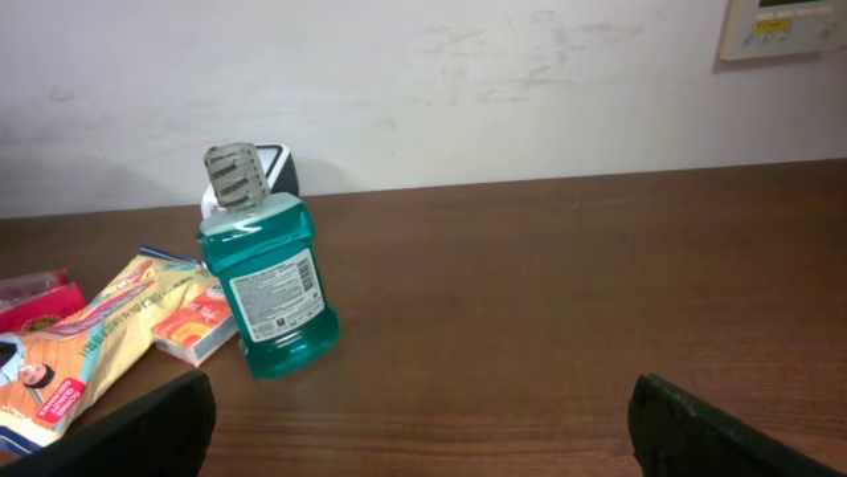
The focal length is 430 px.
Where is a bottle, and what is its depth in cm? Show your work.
Position in the image: (254, 239)
Opposite edges: (213, 273), (312, 236)
Apparent size = √((312 − 213)² + (273 − 236)²) = 106 px
Actual size ≈ 6.8 cm
Distance from the camera = focal length × actual size / apparent size = 430 × 6.8 / 106 = 27.6 cm
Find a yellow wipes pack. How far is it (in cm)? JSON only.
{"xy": [62, 362], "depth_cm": 30.7}
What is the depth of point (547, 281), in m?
0.407
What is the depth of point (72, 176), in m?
0.658
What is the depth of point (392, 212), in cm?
56.9
